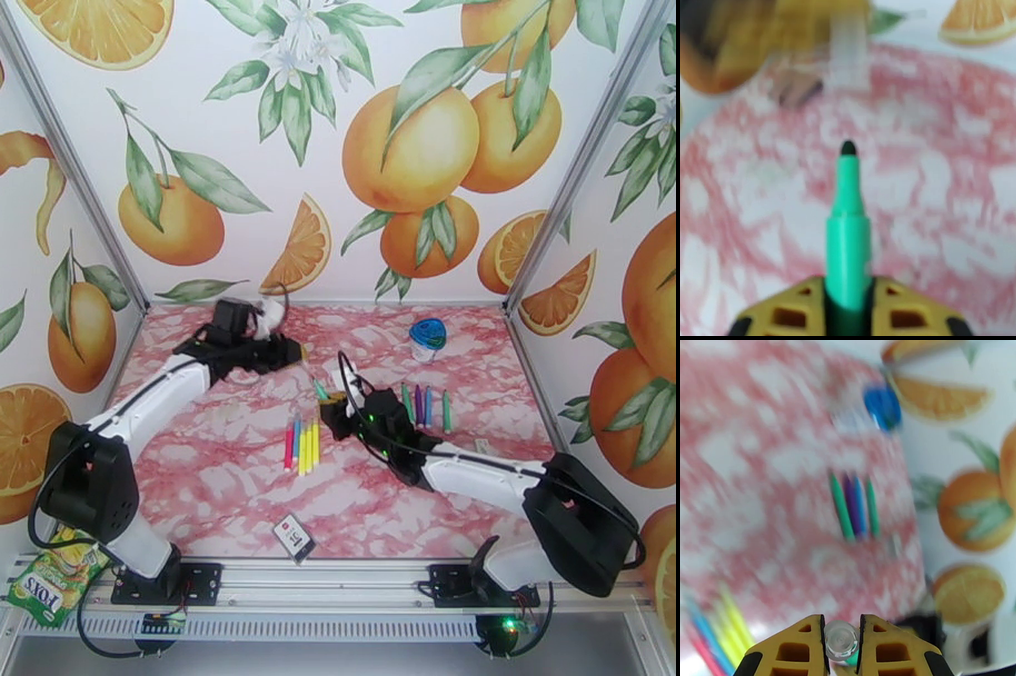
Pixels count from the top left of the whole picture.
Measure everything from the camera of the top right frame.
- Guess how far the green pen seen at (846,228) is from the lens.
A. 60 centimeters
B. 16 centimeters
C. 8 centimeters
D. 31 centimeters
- C.
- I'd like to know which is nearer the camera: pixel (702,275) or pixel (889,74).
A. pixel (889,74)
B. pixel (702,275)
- B.
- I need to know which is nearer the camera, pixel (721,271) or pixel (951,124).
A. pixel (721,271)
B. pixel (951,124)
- A.
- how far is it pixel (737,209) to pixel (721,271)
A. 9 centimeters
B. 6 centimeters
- A.
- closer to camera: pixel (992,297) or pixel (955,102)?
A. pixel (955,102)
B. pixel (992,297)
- B.
